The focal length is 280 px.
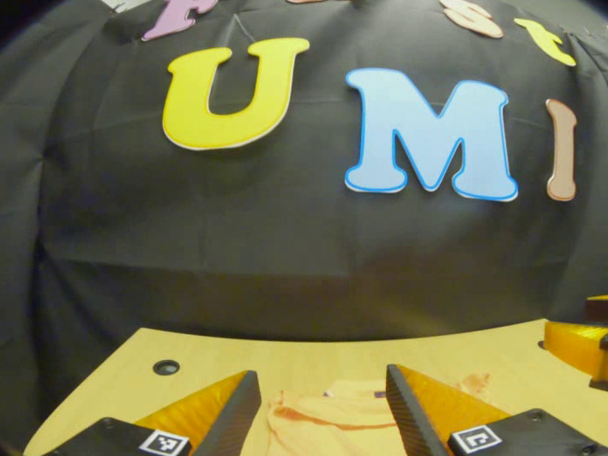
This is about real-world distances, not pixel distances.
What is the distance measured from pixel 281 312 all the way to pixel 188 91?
61.0cm

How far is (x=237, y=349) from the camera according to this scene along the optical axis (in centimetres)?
51.3

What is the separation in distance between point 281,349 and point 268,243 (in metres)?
0.25

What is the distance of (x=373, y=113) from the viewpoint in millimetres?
506

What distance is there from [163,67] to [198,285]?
25.13 inches

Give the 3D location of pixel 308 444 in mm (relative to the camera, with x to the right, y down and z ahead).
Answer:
(-1, 324, 256)

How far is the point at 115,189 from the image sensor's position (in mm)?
542

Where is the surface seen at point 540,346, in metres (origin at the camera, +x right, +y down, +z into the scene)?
(0.562, 0.304, 0.407)

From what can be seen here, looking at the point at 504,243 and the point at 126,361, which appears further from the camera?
the point at 504,243

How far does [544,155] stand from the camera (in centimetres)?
48.3

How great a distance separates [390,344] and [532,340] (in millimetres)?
382

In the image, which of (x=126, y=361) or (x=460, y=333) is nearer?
(x=126, y=361)

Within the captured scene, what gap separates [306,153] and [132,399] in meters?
0.61

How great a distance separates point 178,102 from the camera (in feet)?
1.73

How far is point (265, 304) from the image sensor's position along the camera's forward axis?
0.55 m

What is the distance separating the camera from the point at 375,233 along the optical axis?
0.53 meters

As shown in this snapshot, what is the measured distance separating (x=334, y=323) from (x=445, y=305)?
0.855 ft

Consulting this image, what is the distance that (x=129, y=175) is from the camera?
53.9 centimetres

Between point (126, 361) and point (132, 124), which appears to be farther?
point (132, 124)

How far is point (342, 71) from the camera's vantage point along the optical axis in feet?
1.66

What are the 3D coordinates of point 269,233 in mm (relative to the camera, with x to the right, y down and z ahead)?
(-68, 12, 537)
